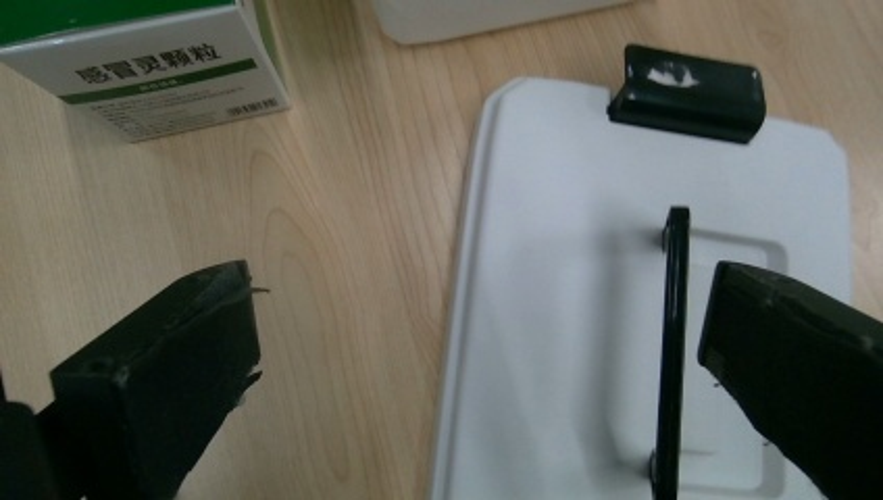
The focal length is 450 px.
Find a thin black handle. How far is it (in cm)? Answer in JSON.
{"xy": [673, 344], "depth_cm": 15.3}
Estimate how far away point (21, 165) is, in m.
0.204
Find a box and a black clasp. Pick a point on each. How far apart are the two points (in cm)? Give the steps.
Box: at (146, 63), depth ≈ 15.7 cm
Black clasp: at (690, 94), depth ≈ 19.8 cm
Difference in the image plane ≈ 21.3 cm
Depth difference = 19.8 - 15.7 = 4.1 cm
Distance = √(difference in the image plane² + depth difference²) = √(21.3² + 4.1²) = 21.7 cm
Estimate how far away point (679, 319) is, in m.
0.155
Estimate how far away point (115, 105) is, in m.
0.176
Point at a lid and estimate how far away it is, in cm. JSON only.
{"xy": [563, 313], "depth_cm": 18.9}
